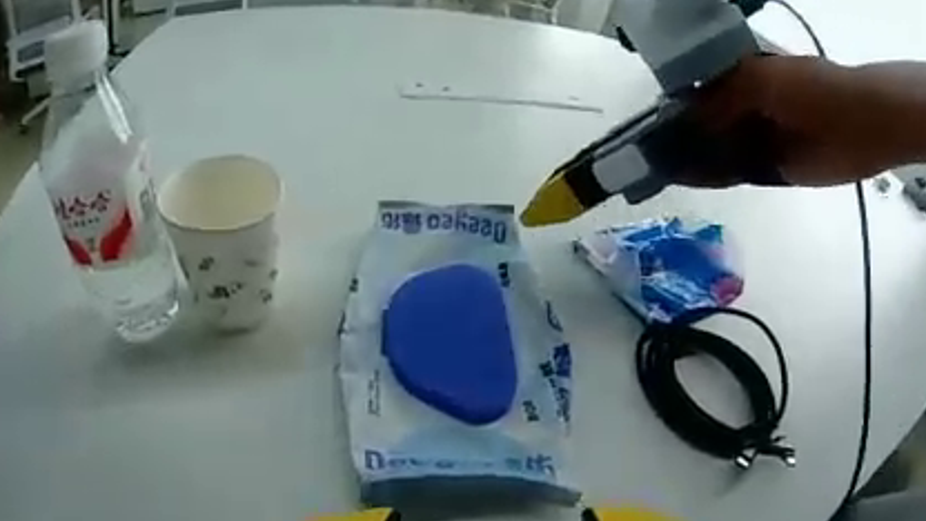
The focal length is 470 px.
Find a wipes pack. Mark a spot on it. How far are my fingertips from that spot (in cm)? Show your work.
Where the fingertips would meet: at (482, 490), depth ≈ 12.4 cm
Wipes pack: at (417, 455), depth ≈ 20.3 cm
Ahead = object depth - fingertip depth = 20.3 - 12.4 = 7.9 cm
Right of the fingertips ≈ -3.1 cm
Down from the fingertips ≈ 1.6 cm
Straight-line distance = √(ahead² + right² + down²) = √(7.9² + (-3.1)² + 1.6²) = 8.6 cm
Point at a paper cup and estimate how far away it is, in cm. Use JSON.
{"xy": [219, 205], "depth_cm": 22.8}
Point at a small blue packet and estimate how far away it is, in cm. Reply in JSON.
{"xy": [664, 266], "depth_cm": 35.4}
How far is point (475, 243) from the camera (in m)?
0.323
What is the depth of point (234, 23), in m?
0.700
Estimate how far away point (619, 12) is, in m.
0.218
